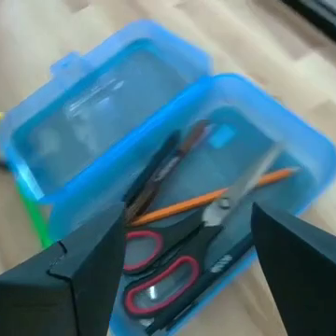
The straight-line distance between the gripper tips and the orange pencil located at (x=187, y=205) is 6.1 inches.
